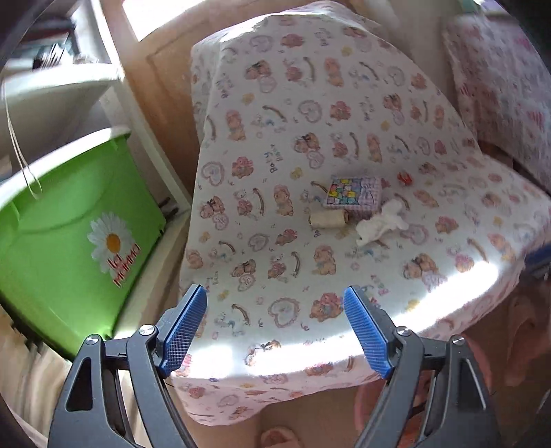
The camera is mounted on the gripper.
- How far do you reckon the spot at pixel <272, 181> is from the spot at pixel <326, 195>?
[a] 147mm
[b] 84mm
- b
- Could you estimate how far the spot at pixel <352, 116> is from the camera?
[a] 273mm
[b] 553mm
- a
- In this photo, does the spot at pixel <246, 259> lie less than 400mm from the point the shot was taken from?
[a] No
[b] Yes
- b
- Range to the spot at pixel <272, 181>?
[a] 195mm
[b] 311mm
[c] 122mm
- b
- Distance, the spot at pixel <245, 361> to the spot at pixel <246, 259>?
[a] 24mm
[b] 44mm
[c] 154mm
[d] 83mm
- c
